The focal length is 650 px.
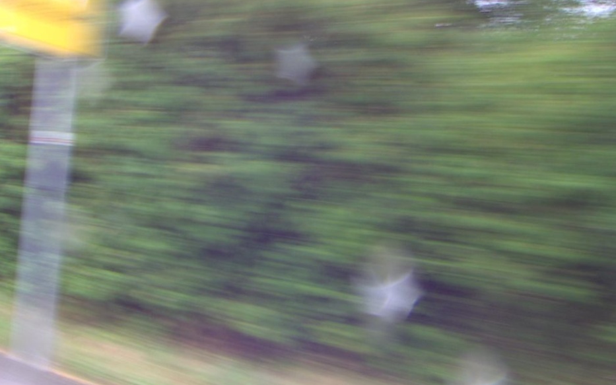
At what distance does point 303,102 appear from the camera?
517 centimetres

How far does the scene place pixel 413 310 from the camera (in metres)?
5.06

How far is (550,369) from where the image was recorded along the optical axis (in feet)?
16.3

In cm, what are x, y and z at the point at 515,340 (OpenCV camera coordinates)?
(151, 104, 479)

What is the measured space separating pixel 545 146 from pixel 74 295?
13.6ft

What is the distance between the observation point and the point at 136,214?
5259 millimetres

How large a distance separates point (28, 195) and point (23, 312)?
110cm

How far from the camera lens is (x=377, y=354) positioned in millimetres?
5395

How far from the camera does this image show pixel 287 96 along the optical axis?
218 inches

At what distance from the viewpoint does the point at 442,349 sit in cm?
520

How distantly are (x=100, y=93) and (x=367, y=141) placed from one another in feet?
7.88

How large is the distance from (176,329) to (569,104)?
3490mm

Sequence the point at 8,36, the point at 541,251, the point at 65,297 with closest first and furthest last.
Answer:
the point at 541,251 → the point at 8,36 → the point at 65,297

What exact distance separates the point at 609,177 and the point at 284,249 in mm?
2880

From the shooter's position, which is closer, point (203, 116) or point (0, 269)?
point (203, 116)

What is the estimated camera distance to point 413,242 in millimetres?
5496

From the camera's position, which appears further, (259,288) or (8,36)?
(259,288)

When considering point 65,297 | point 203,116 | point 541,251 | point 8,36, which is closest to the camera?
point 541,251

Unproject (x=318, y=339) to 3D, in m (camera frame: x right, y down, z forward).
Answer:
(0.08, 1.16, 5.32)

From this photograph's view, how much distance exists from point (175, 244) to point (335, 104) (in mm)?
1691

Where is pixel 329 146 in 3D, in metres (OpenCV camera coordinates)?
(0.16, -0.32, 4.87)

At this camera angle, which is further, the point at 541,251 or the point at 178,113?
the point at 178,113

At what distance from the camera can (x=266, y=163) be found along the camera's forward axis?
200 inches
